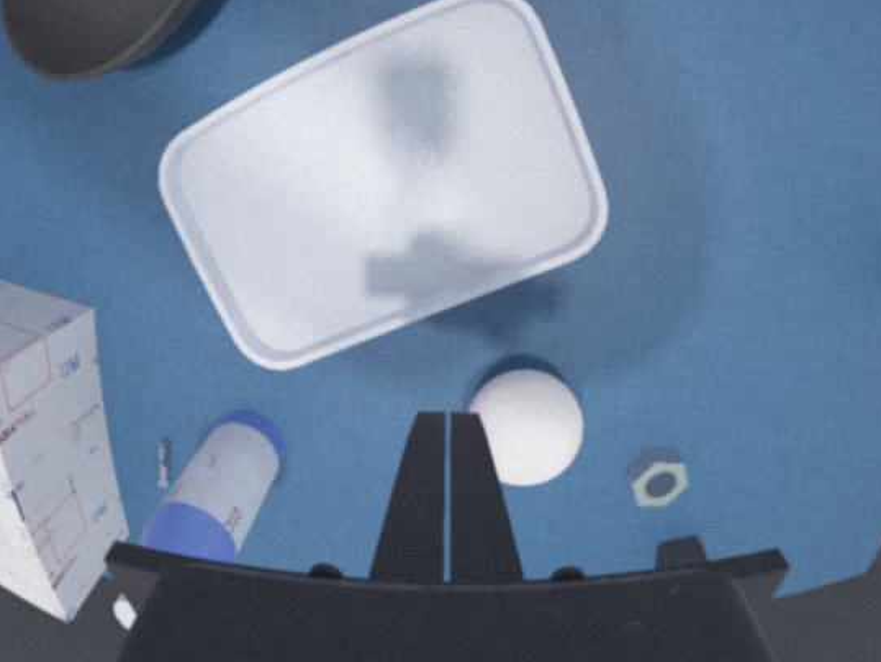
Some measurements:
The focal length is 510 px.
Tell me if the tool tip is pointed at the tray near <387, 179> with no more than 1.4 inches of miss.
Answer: No.
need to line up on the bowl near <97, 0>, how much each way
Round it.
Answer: Left: 7 inches, then up: 6 inches.
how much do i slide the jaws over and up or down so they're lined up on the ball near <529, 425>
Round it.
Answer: Right: 1 inch, then down: 2 inches.
